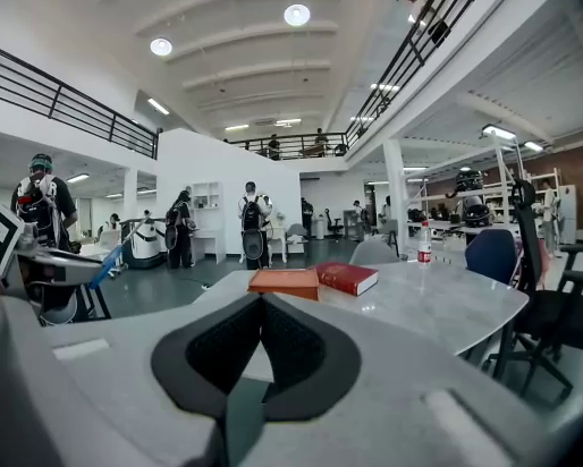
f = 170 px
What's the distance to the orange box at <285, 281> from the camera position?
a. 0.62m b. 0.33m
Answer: a.
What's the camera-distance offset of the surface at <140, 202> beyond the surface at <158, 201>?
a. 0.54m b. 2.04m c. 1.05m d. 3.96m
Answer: c.
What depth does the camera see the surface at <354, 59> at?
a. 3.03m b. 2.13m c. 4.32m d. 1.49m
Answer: a.
